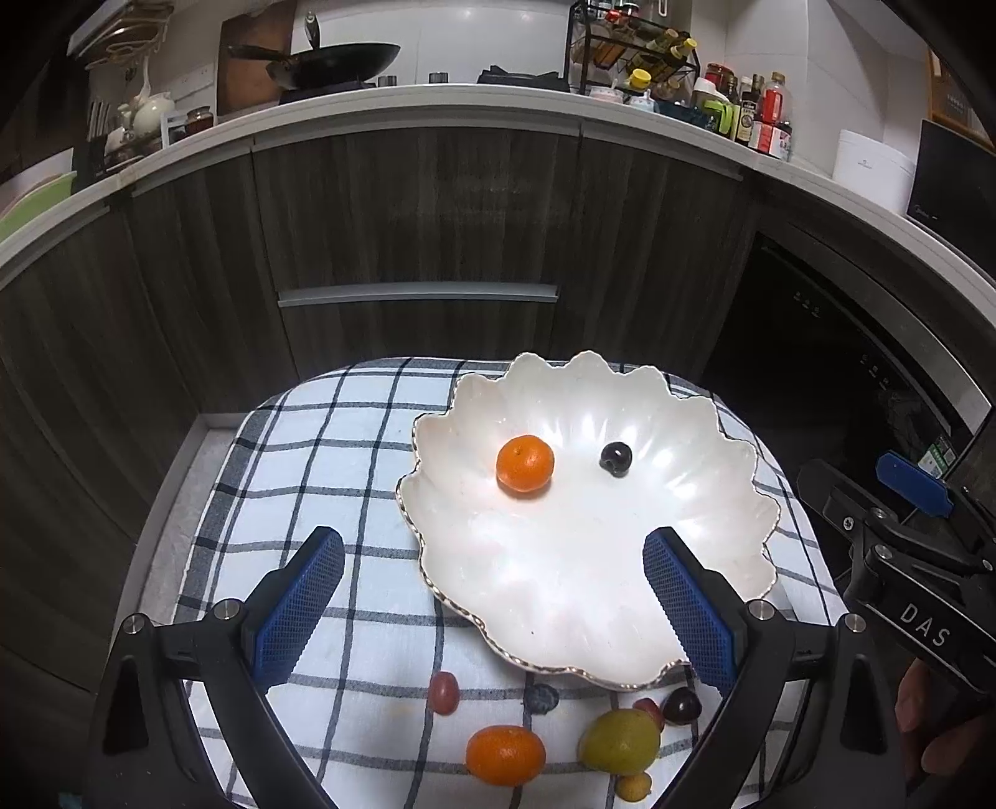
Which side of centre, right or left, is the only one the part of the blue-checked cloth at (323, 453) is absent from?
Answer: right
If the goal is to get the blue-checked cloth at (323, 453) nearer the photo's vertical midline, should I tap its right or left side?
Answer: left
